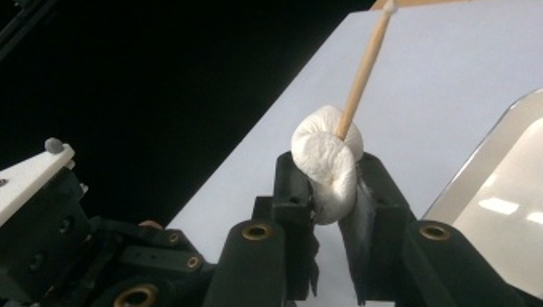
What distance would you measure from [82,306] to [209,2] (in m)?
0.94

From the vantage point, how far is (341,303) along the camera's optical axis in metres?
0.24

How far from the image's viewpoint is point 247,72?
1.04 m

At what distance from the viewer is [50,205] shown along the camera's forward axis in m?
0.15

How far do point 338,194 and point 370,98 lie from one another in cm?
28.9

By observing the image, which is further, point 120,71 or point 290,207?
point 120,71

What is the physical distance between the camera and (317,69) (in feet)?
1.56

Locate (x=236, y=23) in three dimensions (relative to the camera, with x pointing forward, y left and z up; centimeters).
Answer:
(99.9, 9.8, 37.0)

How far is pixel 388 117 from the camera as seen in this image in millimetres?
321

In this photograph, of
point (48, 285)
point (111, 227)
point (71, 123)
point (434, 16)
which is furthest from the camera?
point (71, 123)

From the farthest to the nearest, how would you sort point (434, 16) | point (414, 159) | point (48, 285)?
point (434, 16) → point (414, 159) → point (48, 285)

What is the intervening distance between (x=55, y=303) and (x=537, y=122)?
11.25 inches

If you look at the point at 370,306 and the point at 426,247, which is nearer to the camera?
the point at 426,247

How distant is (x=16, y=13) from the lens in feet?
2.75

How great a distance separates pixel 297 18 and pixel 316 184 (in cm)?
105.3

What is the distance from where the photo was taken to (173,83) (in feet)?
3.21

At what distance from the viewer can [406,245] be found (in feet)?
0.23

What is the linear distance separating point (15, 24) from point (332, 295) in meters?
0.96

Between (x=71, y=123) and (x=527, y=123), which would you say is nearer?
(x=527, y=123)

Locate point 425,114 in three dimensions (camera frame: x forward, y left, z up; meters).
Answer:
(0.291, -0.132, 0.034)

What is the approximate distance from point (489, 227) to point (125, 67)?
930mm

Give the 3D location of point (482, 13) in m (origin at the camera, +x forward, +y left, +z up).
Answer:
(0.319, -0.200, 0.133)

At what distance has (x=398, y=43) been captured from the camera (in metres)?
0.38
